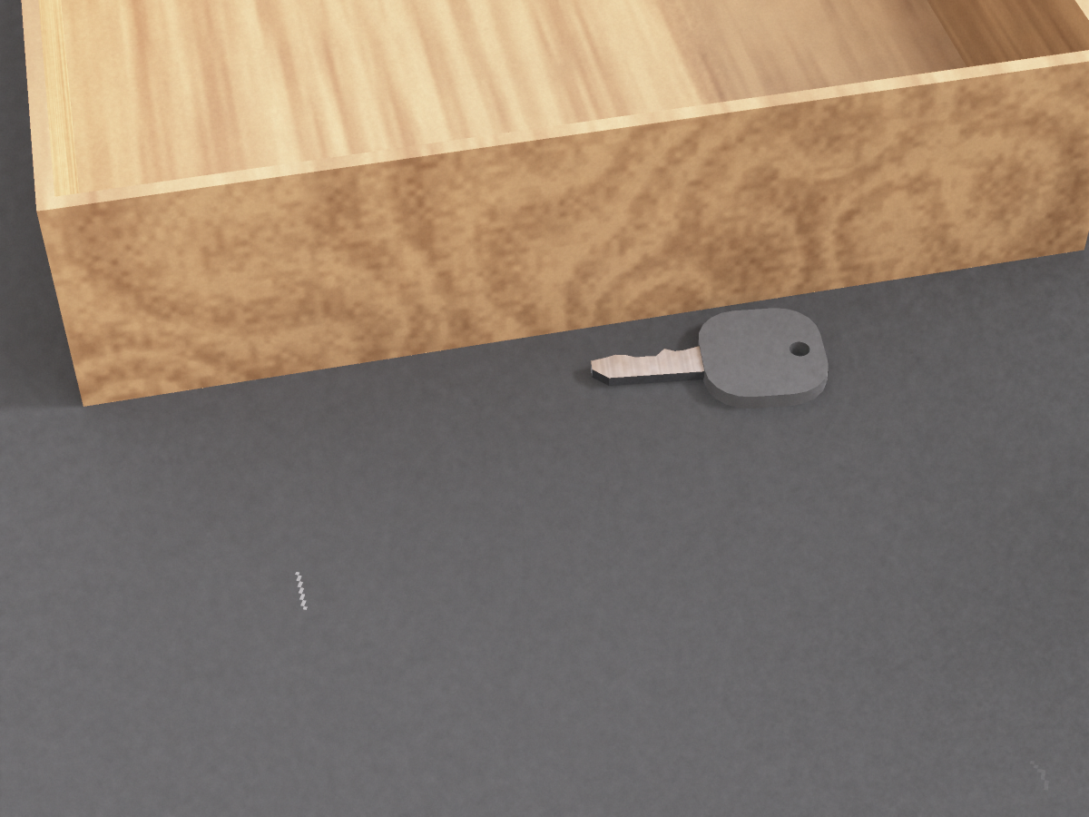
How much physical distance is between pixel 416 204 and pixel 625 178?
0.130ft

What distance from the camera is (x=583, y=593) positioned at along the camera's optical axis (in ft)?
1.196

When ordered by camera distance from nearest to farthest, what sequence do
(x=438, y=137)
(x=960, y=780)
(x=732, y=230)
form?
(x=960, y=780)
(x=732, y=230)
(x=438, y=137)

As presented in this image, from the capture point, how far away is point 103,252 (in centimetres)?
37.2

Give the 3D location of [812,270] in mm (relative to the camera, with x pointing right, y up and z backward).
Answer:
(54, 28, -414)

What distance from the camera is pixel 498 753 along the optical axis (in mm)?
341

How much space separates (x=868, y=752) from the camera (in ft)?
1.118

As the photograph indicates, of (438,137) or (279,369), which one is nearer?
(279,369)

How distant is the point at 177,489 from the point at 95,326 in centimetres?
3.4

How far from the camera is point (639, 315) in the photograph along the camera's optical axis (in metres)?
0.412

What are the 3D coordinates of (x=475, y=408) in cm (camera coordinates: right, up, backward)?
(-1.3, 0.0, -39.6)

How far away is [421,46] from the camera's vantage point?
0.473 metres

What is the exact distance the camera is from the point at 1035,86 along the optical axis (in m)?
0.392

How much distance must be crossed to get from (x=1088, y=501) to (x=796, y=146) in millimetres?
85

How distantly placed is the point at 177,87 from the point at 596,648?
180 mm

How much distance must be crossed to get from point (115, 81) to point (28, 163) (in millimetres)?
30

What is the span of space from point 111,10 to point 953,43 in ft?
0.641

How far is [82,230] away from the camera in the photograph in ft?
1.205

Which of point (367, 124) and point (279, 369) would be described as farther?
point (367, 124)

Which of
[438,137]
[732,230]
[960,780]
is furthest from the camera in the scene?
[438,137]

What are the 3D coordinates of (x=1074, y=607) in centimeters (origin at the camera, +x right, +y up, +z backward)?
(9.3, -3.5, -36.1)

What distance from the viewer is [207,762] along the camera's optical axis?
0.340 meters
